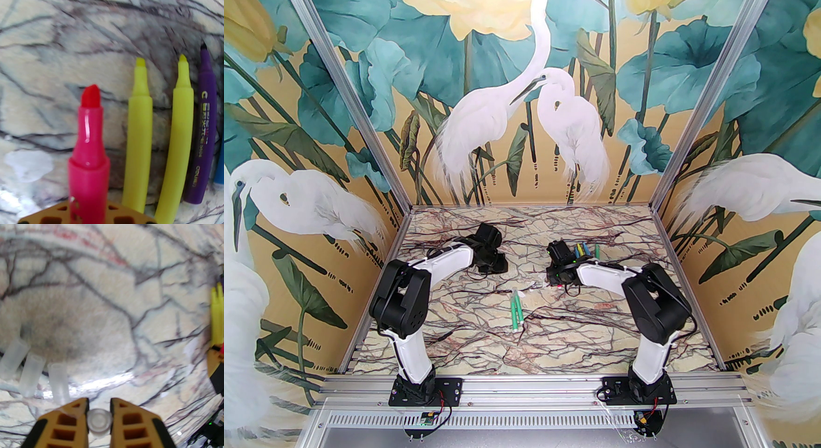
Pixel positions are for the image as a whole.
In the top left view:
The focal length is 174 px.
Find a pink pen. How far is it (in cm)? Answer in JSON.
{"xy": [90, 139], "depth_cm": 5.4}
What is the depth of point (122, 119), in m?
0.11
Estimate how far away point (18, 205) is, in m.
0.11
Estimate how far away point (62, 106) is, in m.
0.11
